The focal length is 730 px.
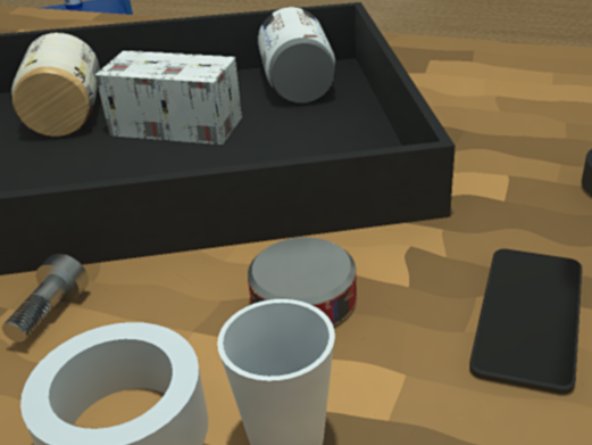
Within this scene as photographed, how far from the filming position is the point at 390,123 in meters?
0.830

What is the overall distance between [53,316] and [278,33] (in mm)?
436

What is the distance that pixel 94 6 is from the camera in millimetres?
2243

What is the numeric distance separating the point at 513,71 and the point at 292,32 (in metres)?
0.299

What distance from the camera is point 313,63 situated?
2.785ft

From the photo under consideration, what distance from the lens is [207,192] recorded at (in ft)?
2.051

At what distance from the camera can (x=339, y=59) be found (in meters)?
0.990

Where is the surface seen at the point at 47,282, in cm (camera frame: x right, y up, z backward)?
(-19.4, -4.7, -58.4)

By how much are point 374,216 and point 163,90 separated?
0.922 ft

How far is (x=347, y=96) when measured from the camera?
89.6 cm

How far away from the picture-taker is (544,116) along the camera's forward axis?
82.9 centimetres

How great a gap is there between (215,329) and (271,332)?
0.118m

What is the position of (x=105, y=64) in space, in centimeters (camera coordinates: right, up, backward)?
(-24.2, 20.0, -95.4)

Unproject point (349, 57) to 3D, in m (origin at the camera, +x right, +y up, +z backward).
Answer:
(0.072, 0.222, -0.990)

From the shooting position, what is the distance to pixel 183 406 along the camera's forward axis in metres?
0.443

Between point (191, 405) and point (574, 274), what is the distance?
32.5 cm

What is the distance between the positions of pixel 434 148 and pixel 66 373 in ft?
1.139

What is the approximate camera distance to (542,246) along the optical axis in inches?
24.74
